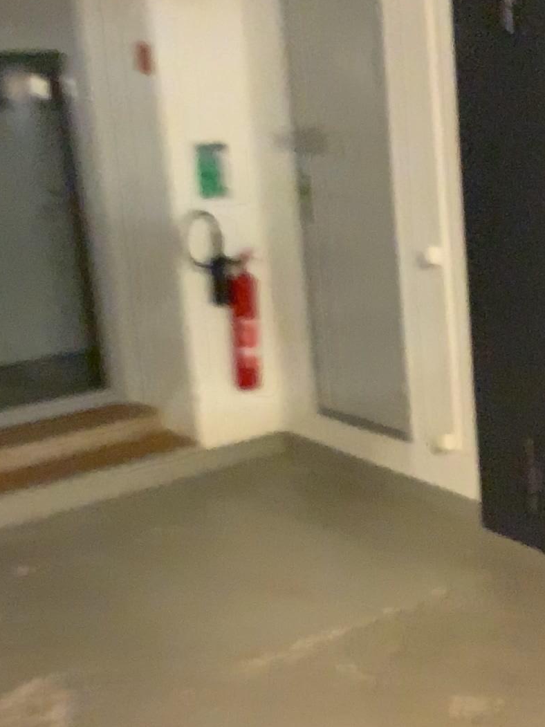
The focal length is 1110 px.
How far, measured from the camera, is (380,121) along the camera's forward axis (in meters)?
4.85

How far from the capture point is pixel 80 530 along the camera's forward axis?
496 cm

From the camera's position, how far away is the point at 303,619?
3864mm

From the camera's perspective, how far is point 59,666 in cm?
363

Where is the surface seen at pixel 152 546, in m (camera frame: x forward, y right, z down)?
(4.72, -0.51, 0.78)

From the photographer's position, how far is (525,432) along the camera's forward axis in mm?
4314

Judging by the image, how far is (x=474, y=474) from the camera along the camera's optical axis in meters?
4.67

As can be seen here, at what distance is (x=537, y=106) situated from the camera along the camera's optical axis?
3960mm

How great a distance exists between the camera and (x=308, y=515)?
4932 mm

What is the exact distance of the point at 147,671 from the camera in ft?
11.6
